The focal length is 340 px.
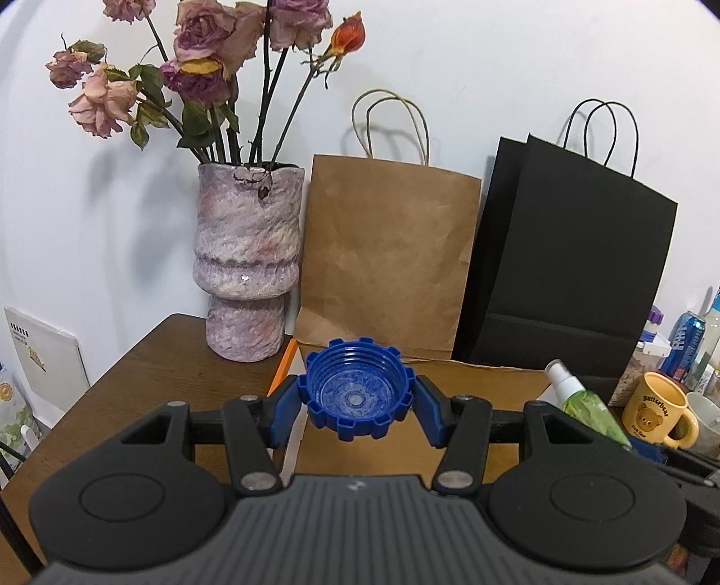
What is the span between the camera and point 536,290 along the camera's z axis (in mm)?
341

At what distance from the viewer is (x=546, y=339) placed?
1.178 feet

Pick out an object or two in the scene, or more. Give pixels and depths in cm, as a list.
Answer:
- blue ridged cap [357, 394]: 14.9 cm
- brown paper bag [386, 256]: 39.0 cm
- open cardboard box [473, 373]: 36.1 cm
- bottle [585, 405]: 19.4 cm

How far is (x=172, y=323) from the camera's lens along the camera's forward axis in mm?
460

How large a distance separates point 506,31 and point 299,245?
41.7cm

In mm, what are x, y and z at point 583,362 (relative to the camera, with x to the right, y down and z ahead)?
(297, 82, 365)

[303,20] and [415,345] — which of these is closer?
[303,20]

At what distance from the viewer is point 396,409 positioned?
133 mm

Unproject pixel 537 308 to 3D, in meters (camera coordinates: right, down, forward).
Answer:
(0.206, 0.009, 0.348)

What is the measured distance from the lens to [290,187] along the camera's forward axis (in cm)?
34.4

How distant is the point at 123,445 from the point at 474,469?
0.267ft

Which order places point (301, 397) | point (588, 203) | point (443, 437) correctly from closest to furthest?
point (443, 437) < point (301, 397) < point (588, 203)

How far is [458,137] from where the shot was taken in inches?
15.26

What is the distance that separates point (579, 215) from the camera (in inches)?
12.08

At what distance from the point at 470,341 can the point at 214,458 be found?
0.309 m

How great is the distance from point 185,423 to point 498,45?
51.1 centimetres

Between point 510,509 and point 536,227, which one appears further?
point 536,227

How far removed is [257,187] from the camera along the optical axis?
0.317 meters
